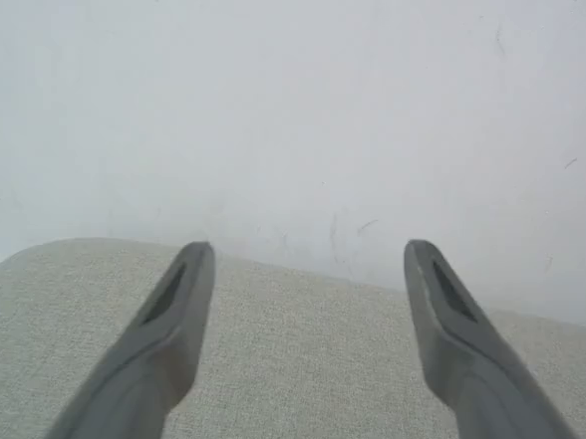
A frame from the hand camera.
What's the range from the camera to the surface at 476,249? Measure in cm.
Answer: 58.1
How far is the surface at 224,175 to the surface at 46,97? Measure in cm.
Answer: 21.9
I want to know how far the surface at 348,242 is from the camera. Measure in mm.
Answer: 601
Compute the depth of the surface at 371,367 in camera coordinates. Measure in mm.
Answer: 356
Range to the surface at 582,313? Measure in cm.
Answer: 60.5
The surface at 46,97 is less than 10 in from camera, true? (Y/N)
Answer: N
